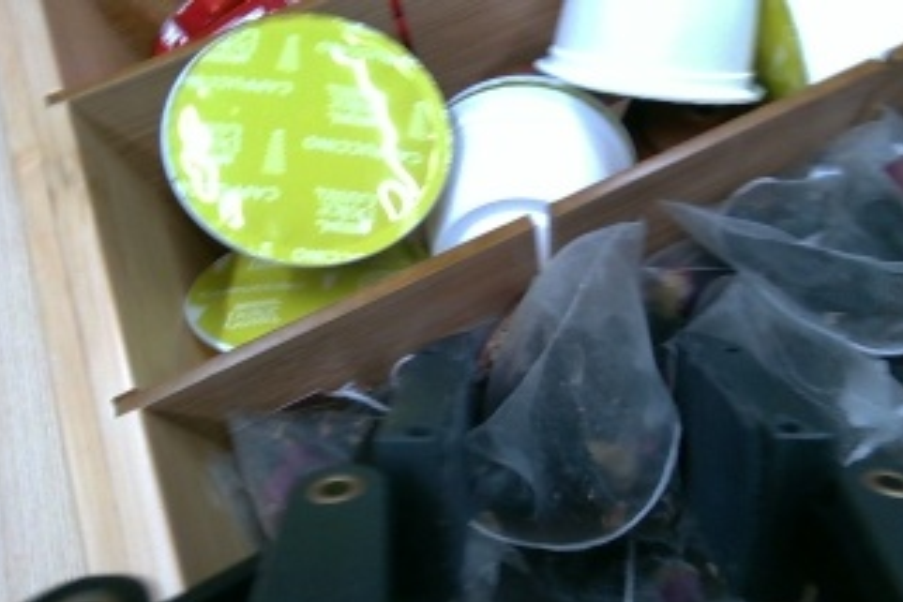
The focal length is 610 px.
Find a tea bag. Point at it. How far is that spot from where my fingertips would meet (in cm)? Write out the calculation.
Where the fingertips would meet: at (570, 373), depth ≈ 11.2 cm
Tea bag: at (575, 437), depth ≈ 9.5 cm
Forward = object depth - fingertip depth = 9.5 - 11.2 = -1.7 cm
Right of the fingertips ≈ -0.1 cm
Down from the fingertips ≈ 0.9 cm
Total distance = √(forward² + right² + down²) = √((-1.7)² + (-0.1)² + 0.9²) = 1.9 cm
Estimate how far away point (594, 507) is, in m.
0.09
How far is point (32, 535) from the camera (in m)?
0.16
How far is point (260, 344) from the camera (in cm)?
9.3
